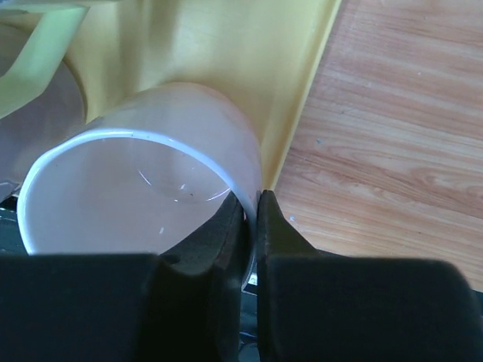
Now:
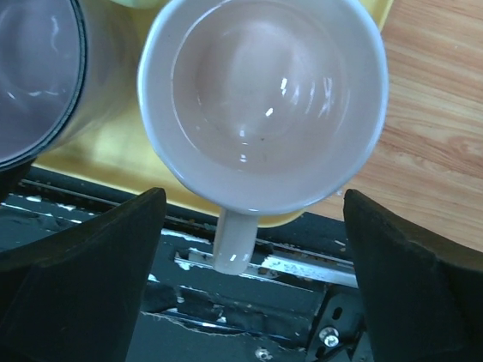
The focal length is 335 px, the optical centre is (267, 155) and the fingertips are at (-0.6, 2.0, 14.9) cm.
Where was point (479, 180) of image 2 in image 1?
[449, 212]
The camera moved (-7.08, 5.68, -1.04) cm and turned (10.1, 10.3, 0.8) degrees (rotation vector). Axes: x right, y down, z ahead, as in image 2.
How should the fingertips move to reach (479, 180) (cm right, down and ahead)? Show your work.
In image 1: (449, 212)
Lens distortion: small
Corrected for the turn = (449, 212) rotated by (-10.1, -10.3, -0.8) degrees = (384, 266)
Shift in x = 384 - 479 = -95 px
Pixels from centre = 384 - 267 = 117 px
Depth = (focal length * move right - pixels from centre * move ahead) / shift = (335 * (-7.08) - 117 * (-1.04)) / (-95) = (-2371.8 - (-121.68)) / (-95) = -2250.12 / (-95) = 23.7 cm
Right of the camera ~ 15.2 cm
Down from the camera ~ 1.8 cm
Offset = (right, down, depth) - fingertips = (15.2, 1.8, 23.7) - (-0.6, 2.0, 14.9) = (15.8, -0.2, 8.8) cm
Would closing now pinch that exact spot? no
